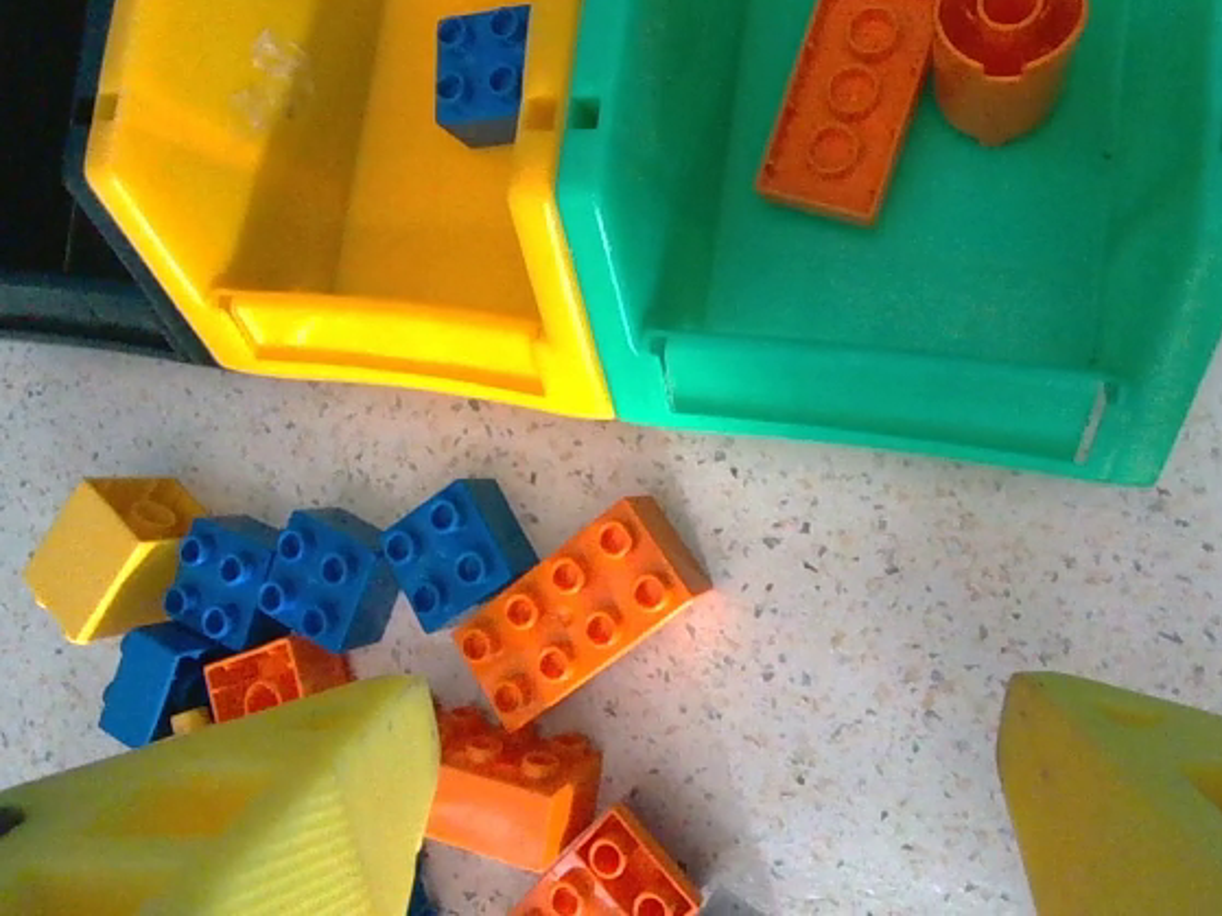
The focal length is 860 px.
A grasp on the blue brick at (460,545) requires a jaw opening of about 1.4 in.
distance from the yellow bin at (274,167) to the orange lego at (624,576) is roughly 5.9 in
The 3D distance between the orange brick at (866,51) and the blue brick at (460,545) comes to 6.6 in.
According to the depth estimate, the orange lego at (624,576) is 8.6 in from the camera.
